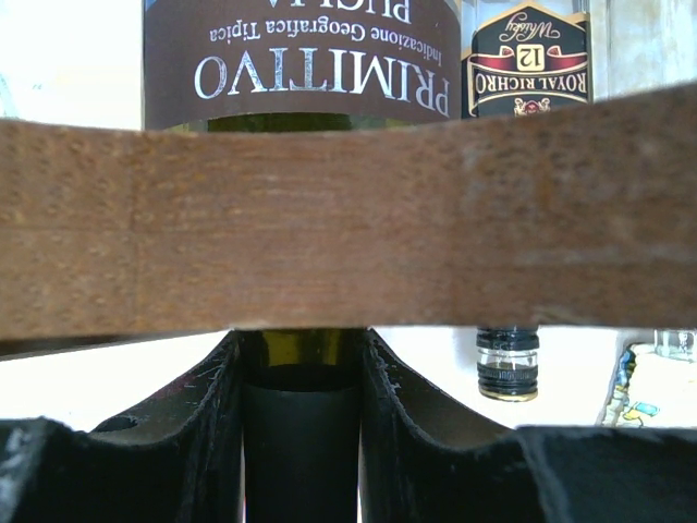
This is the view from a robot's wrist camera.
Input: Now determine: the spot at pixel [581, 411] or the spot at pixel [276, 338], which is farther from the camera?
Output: spot at pixel [581, 411]
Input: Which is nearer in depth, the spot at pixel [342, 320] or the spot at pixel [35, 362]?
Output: spot at pixel [342, 320]
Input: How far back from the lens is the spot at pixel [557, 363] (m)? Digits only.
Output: 0.277
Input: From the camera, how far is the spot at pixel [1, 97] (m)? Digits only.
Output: 0.274
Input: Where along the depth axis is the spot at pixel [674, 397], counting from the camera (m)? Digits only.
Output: 0.259
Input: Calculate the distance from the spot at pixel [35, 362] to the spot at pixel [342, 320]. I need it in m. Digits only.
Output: 0.270
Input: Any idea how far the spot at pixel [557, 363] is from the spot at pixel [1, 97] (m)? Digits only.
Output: 0.369
